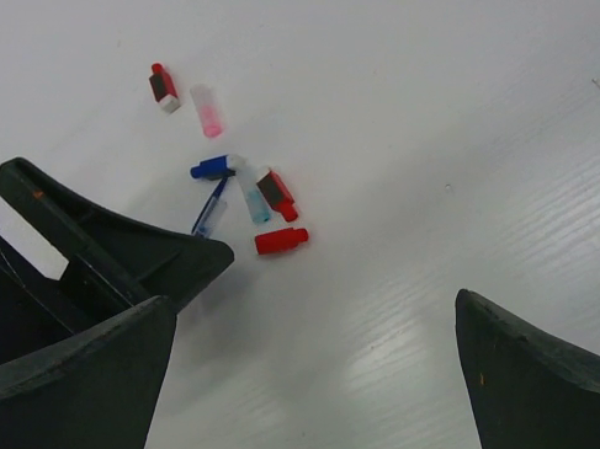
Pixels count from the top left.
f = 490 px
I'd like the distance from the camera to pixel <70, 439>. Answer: 9.3cm.
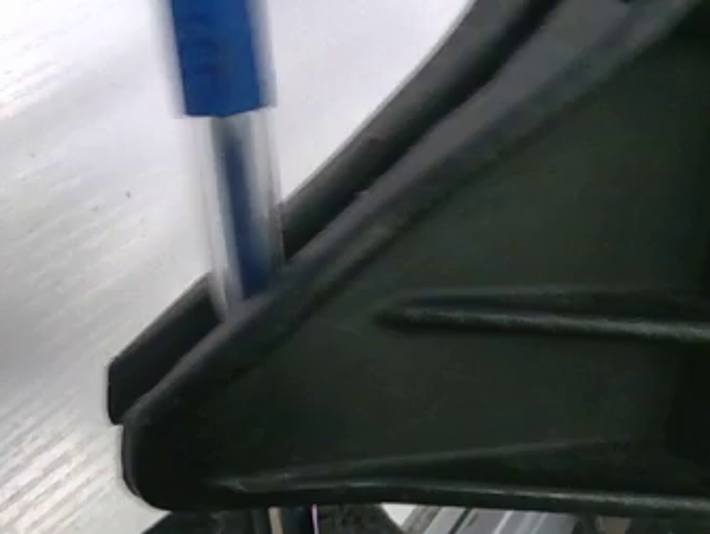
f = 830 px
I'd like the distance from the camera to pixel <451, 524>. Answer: 32.9cm.
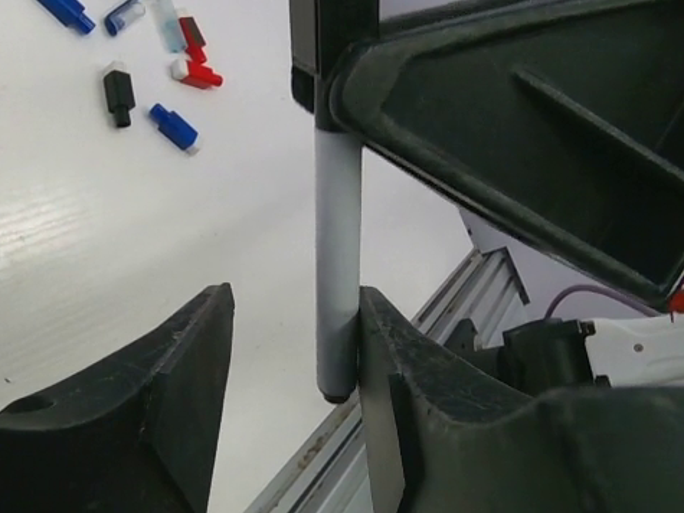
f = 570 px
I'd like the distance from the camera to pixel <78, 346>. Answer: 27.7cm.
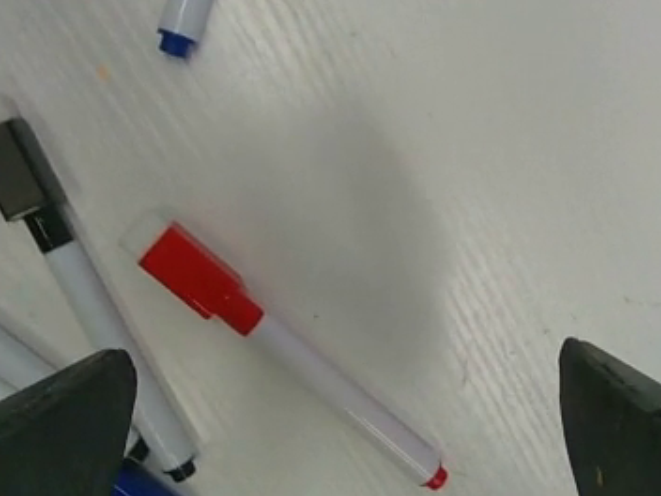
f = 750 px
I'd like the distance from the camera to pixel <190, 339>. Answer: 20.5cm.
